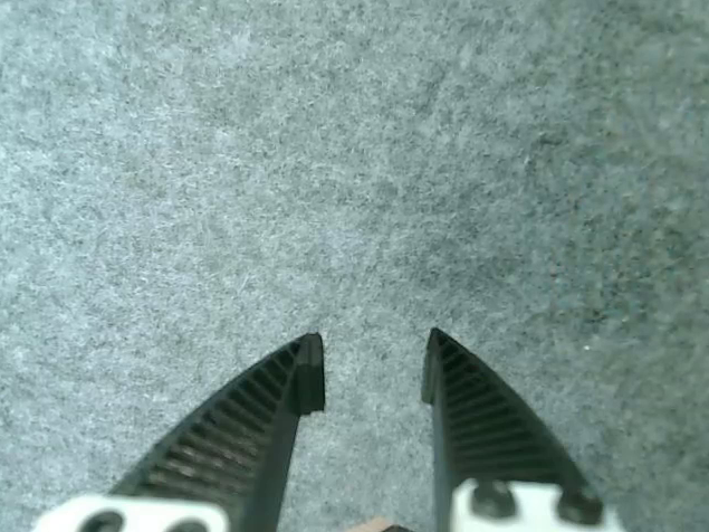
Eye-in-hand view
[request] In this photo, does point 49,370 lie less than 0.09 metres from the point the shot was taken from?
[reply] nope
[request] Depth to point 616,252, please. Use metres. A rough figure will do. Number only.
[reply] 0.18
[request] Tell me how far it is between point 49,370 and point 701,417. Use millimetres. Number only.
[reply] 245
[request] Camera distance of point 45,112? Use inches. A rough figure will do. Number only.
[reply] 7
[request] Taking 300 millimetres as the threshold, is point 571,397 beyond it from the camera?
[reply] nope
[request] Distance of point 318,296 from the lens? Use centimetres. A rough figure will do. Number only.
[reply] 18
